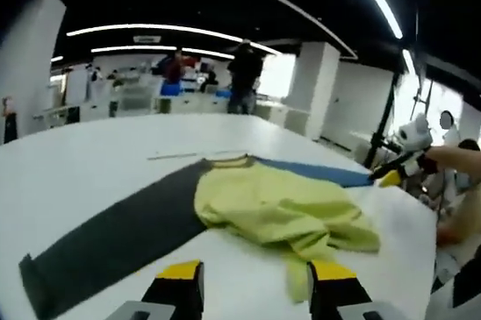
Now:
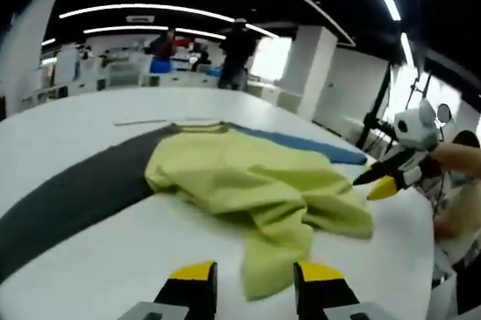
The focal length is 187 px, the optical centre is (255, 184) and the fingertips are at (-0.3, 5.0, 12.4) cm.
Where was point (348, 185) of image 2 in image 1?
[359, 212]
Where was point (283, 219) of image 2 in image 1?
[313, 244]
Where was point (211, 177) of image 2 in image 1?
[257, 214]
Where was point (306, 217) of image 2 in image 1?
[329, 241]
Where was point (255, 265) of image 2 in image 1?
[295, 281]
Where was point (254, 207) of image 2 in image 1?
[291, 237]
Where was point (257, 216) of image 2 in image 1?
[294, 243]
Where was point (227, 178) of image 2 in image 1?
[269, 217]
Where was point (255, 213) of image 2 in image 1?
[292, 241]
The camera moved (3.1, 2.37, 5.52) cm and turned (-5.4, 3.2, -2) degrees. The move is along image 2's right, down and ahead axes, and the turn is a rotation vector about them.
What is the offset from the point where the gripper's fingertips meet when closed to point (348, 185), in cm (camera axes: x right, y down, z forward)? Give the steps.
In image 1: (359, 212)
Lens distortion: too large to triangulate
Depth by eye ≈ 22.2 cm
Right of the camera ≈ 12.2 cm
Down from the camera ≈ 0.1 cm
From the fingertips = (right, down, depth) − fingertips = (12.2, 0.1, 22.2) − (-0.3, 5.0, 12.4) = (12.5, -4.9, 9.8) cm
Would closing now pinch that exact spot? no
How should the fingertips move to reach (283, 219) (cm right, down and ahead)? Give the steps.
In image 1: (313, 244)
Lens distortion: too large to triangulate
Depth by eye ≈ 16.2 cm
Right of the camera = (x − centre x) × depth ÷ focal length = (283 − 255) × 16.2 ÷ 187 = 2.4 cm
Down from the camera = (y − centre y) × depth ÷ focal length = (219 − 184) × 16.2 ÷ 187 = 3.0 cm
From the fingertips = (right, down, depth) − fingertips = (2.4, 3.0, 16.2) − (-0.3, 5.0, 12.4) = (2.7, -2.0, 3.8) cm
Would closing now pinch that exact spot? no
